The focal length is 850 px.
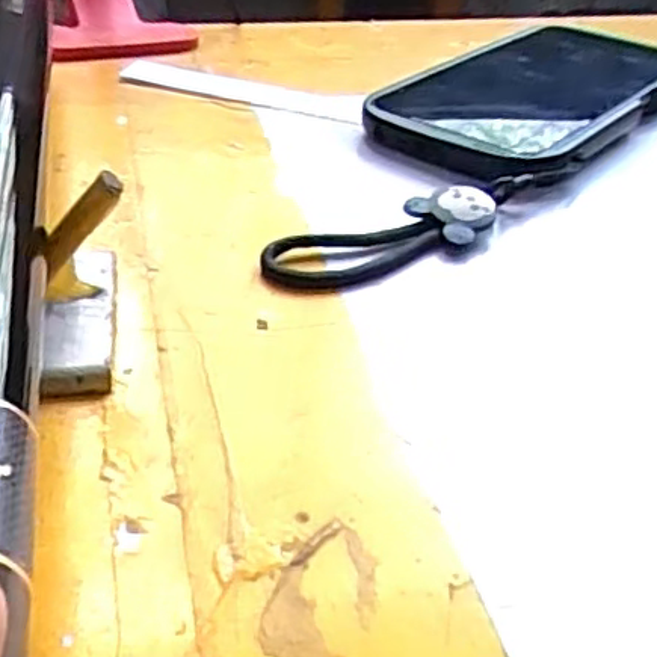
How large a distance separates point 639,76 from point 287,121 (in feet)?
0.488

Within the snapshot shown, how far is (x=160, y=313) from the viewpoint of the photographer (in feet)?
0.720

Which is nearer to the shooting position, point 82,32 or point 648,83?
point 648,83

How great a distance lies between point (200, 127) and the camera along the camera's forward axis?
32.6 centimetres

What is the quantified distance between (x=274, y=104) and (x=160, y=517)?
8.88 inches

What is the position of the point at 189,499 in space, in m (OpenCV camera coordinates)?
(-0.028, 0.034, 0.168)

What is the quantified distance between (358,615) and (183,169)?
18.6 centimetres

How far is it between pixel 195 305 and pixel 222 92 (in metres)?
0.162

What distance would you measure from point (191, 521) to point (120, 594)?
20mm

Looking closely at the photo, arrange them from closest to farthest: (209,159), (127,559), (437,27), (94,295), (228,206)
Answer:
(127,559) → (94,295) → (228,206) → (209,159) → (437,27)

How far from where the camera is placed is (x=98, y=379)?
19.2 centimetres

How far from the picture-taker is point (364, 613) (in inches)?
5.84

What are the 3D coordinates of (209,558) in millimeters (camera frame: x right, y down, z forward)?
(-22, 43, 157)

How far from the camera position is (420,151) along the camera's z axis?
11.98 inches

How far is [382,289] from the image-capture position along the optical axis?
23.9 cm

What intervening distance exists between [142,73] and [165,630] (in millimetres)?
281

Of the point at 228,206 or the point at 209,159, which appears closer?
the point at 228,206

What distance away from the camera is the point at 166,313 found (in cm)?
22.0

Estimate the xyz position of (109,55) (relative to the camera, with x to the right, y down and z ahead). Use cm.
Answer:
(-9.9, -12.3, 38.0)

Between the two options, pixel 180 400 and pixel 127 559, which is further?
pixel 180 400

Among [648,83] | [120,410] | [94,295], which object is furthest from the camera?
[648,83]

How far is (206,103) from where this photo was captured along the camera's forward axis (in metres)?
0.345

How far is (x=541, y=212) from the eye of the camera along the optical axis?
28.5 centimetres
